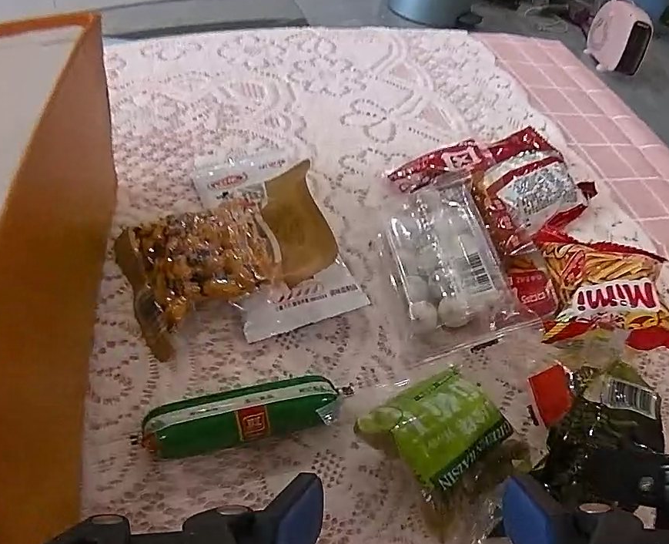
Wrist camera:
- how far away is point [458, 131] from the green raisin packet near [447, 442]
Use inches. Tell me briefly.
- That's roughly 11.1 in.
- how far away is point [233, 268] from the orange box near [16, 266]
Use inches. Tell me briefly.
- That's roughly 4.6 in.
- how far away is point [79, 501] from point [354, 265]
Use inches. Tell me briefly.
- That's roughly 7.3 in.
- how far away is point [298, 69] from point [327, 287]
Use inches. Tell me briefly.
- That's roughly 9.6 in.
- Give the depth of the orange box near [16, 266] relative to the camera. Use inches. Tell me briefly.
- Looks like 6.3 in.
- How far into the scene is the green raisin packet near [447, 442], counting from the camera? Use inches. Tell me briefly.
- Estimated at 7.9 in.
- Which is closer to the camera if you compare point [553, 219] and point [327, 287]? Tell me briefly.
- The closer one is point [327, 287].
